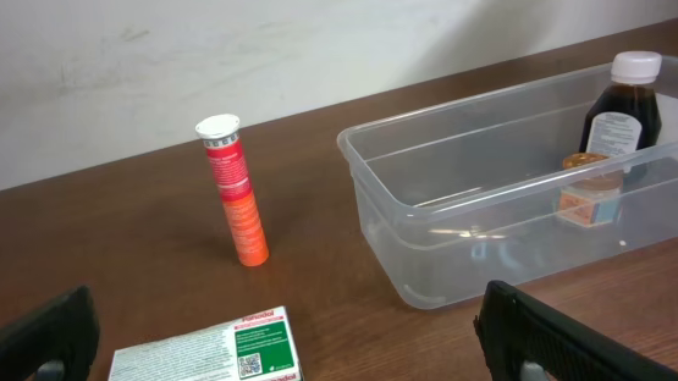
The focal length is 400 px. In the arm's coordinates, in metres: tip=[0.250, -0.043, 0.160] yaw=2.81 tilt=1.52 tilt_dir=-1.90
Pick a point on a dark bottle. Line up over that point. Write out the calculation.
Dark bottle: at (623, 125)
Going straight down, the gripper lands: below the image
Error right in the image ≈ 0.279 m
Error up in the image ≈ 0.252 m
Image right, in the arm's axes = (cos(yaw), sin(yaw)) = (cos(2.81), sin(2.81)) = (-0.946, 0.326)
Image up, in the arm's axes = (-sin(yaw), cos(yaw)) = (-0.326, -0.946)
Move = error right × image right + error up × image up = 0.279 × (-0.946, 0.326) + 0.252 × (-0.326, -0.946) = (-0.346, -0.147) m
Goal = tip + move = (0.250, -0.043) + (-0.346, -0.147) = (-0.096, -0.190) m
Distance to move = √((-0.346)² + (-0.147)²) = 0.376 m
Already lined up (within 0.02 m)? 0.376 ≥ 0.02, so no
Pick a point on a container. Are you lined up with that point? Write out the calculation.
Container: at (459, 176)
Going straight down, the gripper lands: below the image
Error right in the image ≈ 0.143 m
Error up in the image ≈ 0.264 m
Image right, in the arm's axes = (cos(yaw), sin(yaw)) = (cos(2.81), sin(2.81)) = (-0.946, 0.326)
Image up, in the arm's axes = (-sin(yaw), cos(yaw)) = (-0.326, -0.946)
Move = error right × image right + error up × image up = 0.143 × (-0.946, 0.326) + 0.264 × (-0.326, -0.946) = (-0.221, -0.203) m
Goal = tip + move = (0.250, -0.043) + (-0.221, -0.203) = (0.029, -0.246) m
Distance to move = √((-0.221)² + (-0.203)²) = 0.300 m
Lined up (within 0.02 m)? 0.300 ≥ 0.02, so no
